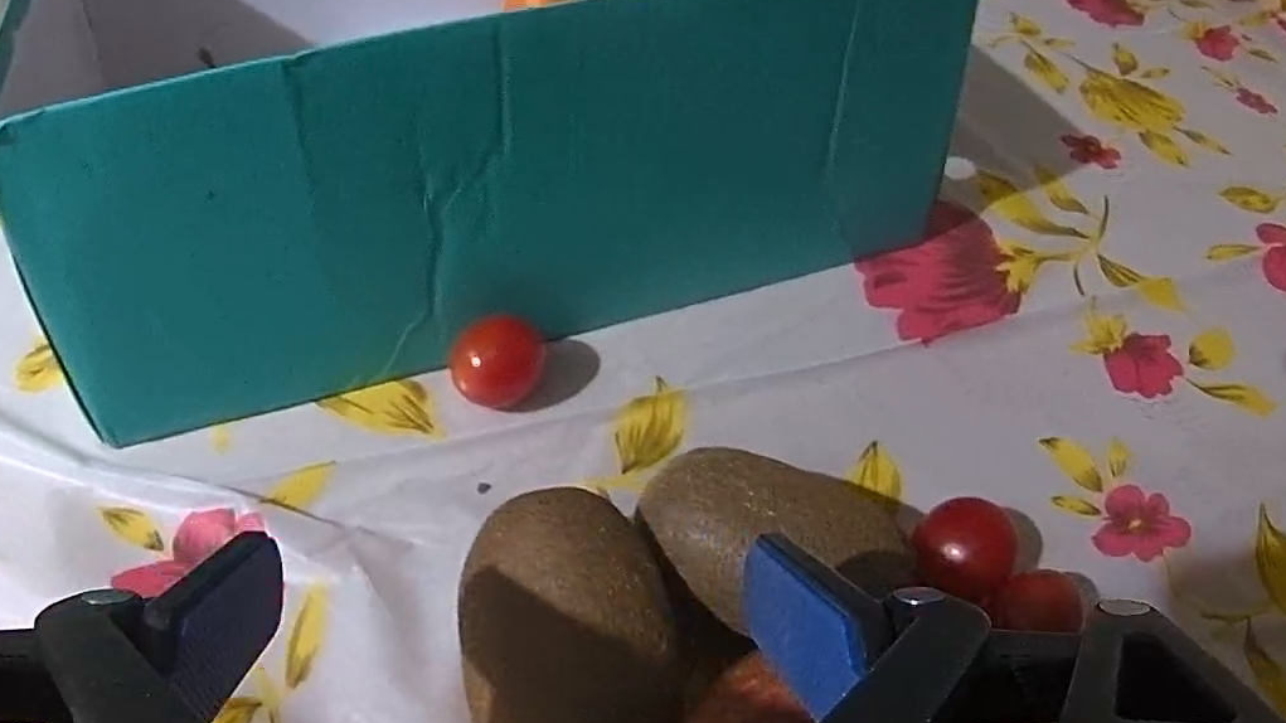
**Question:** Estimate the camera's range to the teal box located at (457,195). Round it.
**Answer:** ~24cm

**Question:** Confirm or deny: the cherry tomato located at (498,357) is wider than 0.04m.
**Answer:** no

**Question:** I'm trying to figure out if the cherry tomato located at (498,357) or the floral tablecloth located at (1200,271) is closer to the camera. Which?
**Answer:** the cherry tomato

